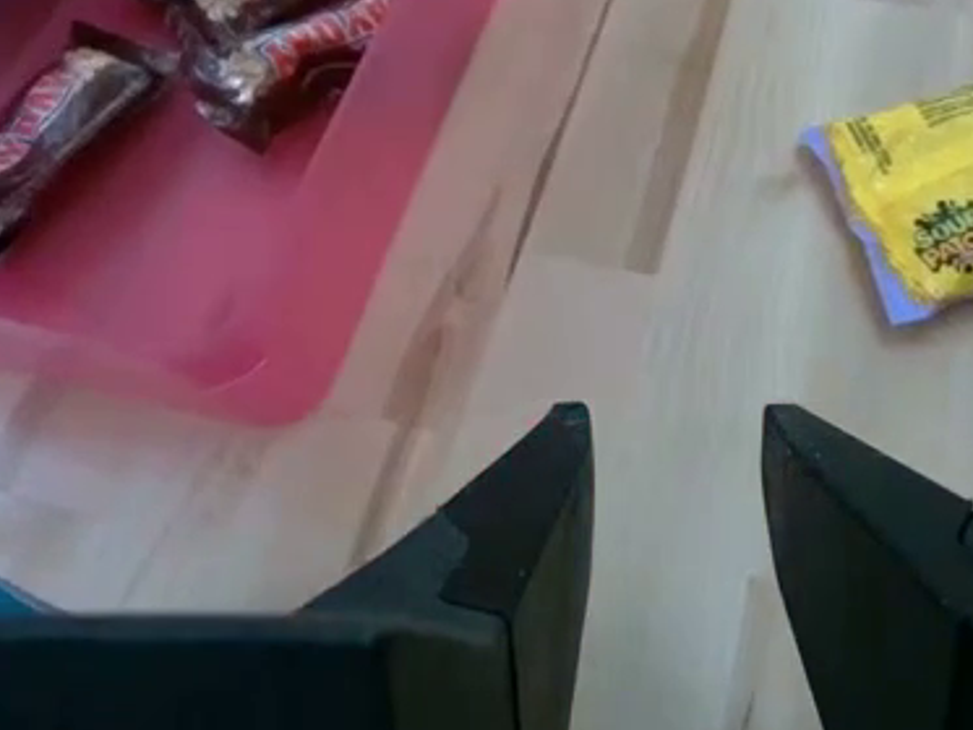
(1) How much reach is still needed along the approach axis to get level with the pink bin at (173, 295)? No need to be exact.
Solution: Looks like 15 cm.
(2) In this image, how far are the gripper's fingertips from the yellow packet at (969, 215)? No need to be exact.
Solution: approx 17 cm
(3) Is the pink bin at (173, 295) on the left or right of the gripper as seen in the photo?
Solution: Left, as far as I can tell.
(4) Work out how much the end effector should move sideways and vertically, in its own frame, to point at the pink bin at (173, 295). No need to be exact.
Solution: Move the gripper 15 cm left and 4 cm down.
